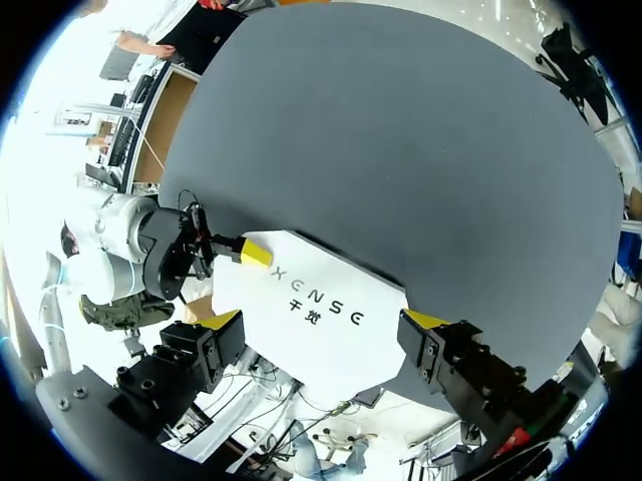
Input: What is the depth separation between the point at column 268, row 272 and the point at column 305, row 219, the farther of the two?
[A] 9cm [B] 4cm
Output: [A] 9cm
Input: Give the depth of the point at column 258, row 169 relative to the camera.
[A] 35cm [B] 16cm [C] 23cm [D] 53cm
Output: [A] 35cm
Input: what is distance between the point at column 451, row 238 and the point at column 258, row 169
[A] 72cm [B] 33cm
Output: [B] 33cm
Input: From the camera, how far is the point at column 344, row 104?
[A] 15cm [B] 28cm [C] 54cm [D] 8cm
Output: [B] 28cm
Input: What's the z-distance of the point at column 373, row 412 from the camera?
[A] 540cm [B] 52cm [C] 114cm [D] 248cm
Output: [C] 114cm
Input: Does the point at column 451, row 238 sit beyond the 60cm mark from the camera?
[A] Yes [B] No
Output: [B] No
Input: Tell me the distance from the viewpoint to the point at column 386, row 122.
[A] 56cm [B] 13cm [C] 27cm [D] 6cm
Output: [C] 27cm
